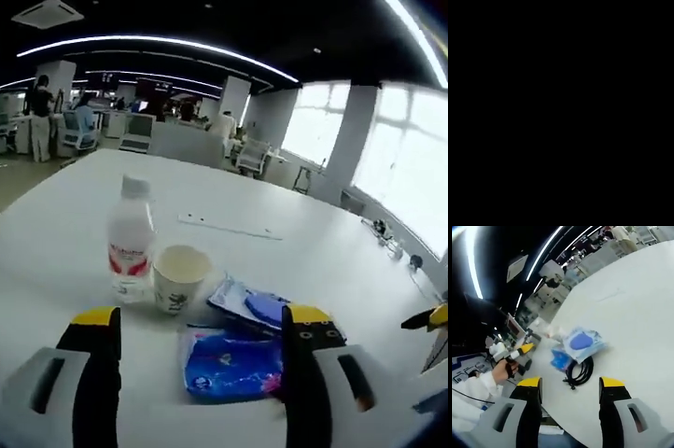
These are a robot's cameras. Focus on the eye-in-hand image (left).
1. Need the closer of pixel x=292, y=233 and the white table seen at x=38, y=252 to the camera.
The white table seen at x=38, y=252.
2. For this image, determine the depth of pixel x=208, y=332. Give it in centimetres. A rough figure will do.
24 cm.
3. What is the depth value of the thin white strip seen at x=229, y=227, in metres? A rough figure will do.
0.52 m.
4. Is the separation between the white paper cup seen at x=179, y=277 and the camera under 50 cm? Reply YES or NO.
YES.
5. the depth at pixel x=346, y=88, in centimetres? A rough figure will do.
233 cm.
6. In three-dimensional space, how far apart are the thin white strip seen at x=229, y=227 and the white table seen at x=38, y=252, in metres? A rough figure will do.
0.45 m.
